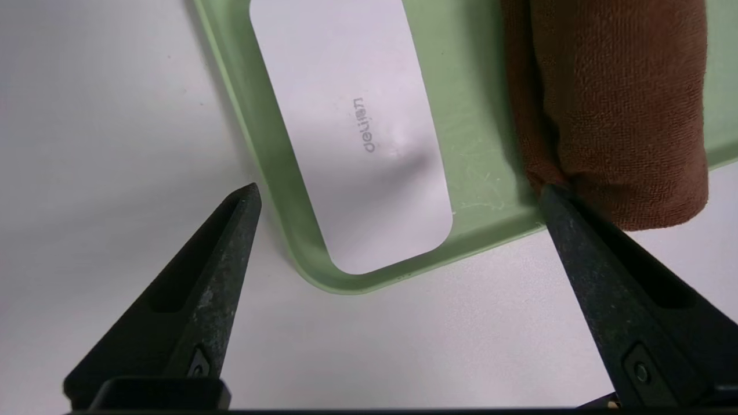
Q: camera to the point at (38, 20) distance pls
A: Approx. 0.150 m
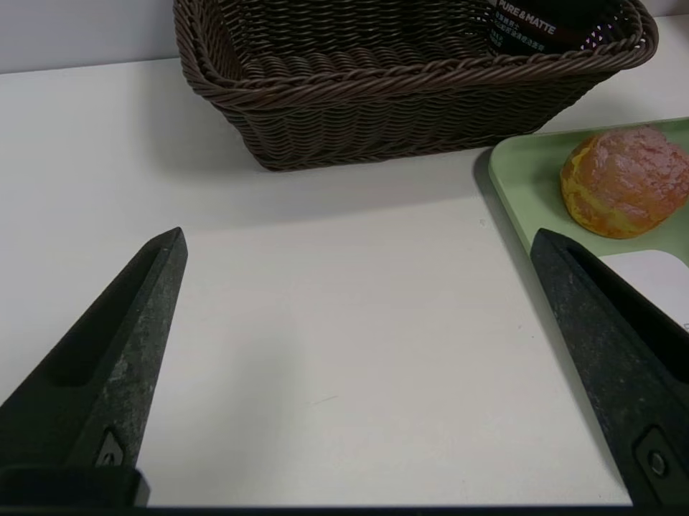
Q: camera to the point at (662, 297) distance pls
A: Approx. 0.268 m
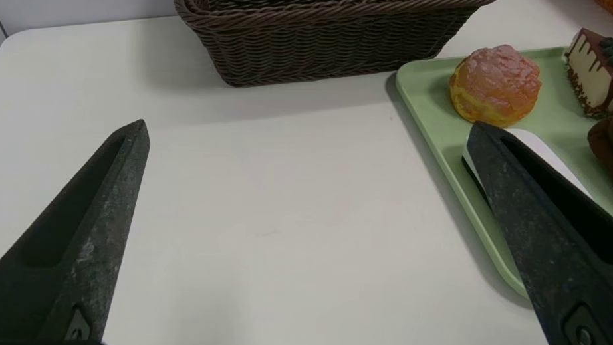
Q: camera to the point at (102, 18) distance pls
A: Approx. 0.502 m
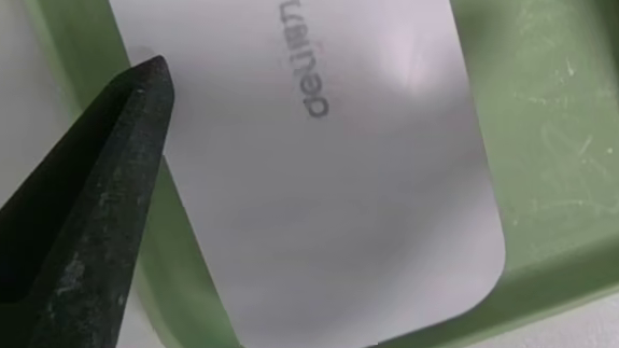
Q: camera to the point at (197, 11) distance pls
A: Approx. 0.123 m
